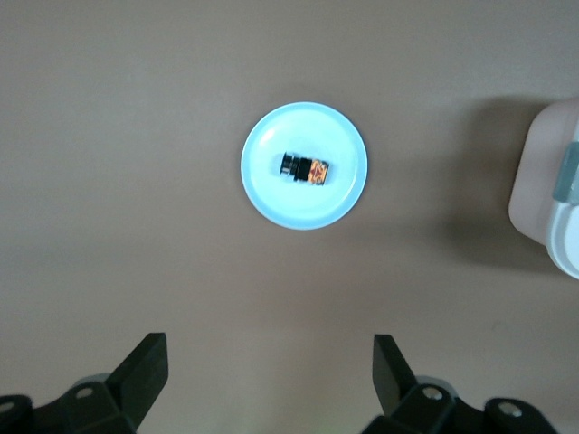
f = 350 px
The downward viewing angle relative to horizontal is 78 deg.
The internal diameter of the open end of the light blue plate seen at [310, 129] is 6.7 in.
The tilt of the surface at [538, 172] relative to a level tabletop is 80 deg.
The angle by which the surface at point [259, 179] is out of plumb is 83 deg.
